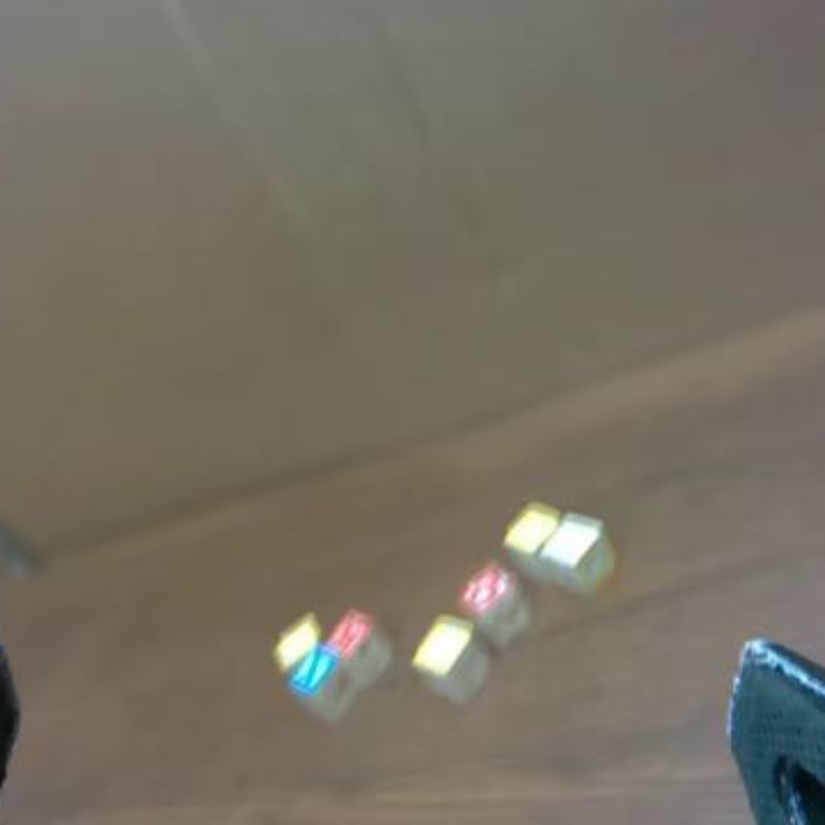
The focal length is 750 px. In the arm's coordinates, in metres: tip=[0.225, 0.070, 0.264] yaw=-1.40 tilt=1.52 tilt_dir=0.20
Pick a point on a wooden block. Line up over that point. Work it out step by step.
Wooden block: at (450, 661)
Going straight down, the gripper lands: below the image
Gap right in the image ≈ -0.094 m
Gap up in the image ≈ 0.254 m
Image right, in the arm's axes = (cos(yaw), sin(yaw)) = (cos(-1.40), sin(-1.40)) = (0.170, -0.985)
Image up, in the arm's axes = (-sin(yaw), cos(yaw)) = (0.985, 0.170)
Move = gap right × image right + gap up × image up = -0.094 × (0.170, -0.985) + 0.254 × (0.985, 0.170) = (0.234, 0.136) m
Goal = tip + move = (0.225, 0.070) + (0.234, 0.136) = (0.459, 0.206) m
Length of the move = √(0.234² + 0.136²) = 0.271 m
Lined up already (within 0.02 m)? 0.271 ≥ 0.02, so no
